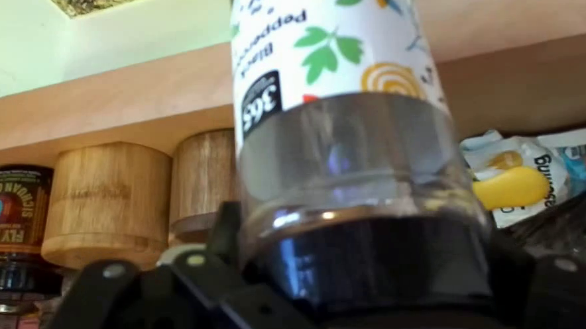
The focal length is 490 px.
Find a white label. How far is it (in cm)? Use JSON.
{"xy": [328, 41], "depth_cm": 14.0}
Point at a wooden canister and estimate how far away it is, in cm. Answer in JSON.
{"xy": [107, 215], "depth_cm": 30.0}
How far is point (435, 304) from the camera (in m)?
0.106
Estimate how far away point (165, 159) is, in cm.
33.2
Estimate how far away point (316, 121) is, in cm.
12.9
